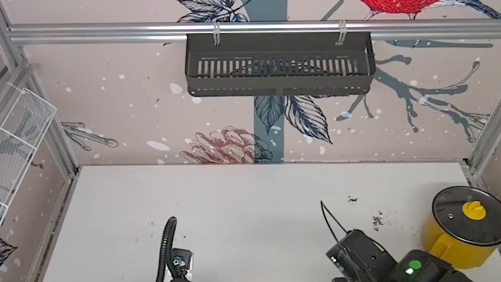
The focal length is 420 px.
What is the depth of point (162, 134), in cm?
120.0
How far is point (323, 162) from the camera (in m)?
1.27
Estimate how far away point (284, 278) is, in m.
1.00
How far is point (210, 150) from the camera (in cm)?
124.3
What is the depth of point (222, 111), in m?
1.15
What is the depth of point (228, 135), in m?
1.21
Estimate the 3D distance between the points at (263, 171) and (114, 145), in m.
0.44
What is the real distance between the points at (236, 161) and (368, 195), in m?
0.40
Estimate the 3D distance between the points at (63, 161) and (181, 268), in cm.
74.3
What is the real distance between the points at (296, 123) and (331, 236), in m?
0.62
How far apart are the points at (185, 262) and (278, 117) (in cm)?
61.3
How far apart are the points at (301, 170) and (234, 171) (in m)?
0.20
